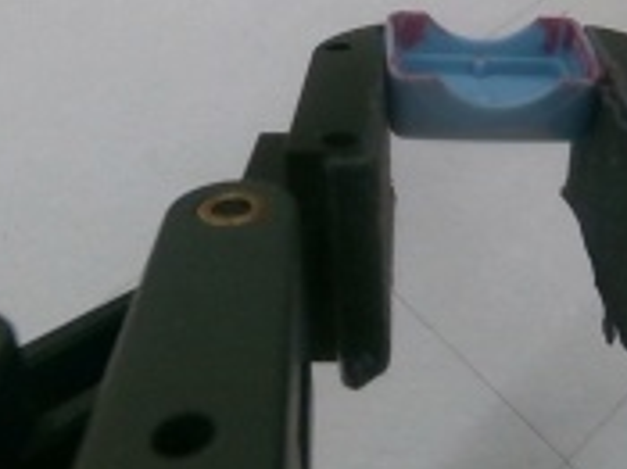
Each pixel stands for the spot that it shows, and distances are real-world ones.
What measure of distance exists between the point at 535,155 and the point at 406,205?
35mm

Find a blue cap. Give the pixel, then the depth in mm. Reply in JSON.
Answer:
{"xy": [492, 76], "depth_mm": 81}

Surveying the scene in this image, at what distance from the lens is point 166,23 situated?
0.231m

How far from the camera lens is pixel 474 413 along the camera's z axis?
0.502ft

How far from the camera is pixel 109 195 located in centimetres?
19.8

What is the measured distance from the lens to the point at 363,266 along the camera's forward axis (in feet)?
0.254

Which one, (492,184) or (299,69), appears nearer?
(492,184)

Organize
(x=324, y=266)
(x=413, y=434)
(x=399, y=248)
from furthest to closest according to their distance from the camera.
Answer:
(x=399, y=248) > (x=413, y=434) > (x=324, y=266)

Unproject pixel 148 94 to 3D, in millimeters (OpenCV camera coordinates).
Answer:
(-43, -38, 216)

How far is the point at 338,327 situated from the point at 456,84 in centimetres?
2.8

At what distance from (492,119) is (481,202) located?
0.333 ft

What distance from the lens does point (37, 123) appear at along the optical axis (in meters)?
0.216

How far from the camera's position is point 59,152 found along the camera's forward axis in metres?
0.209

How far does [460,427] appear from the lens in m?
0.152

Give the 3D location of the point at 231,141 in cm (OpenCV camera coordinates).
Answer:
(-2.0, -2.4, 20.2)

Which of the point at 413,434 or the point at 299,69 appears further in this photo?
the point at 299,69

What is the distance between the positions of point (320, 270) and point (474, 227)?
0.346 feet

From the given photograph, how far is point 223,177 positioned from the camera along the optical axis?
0.196 metres
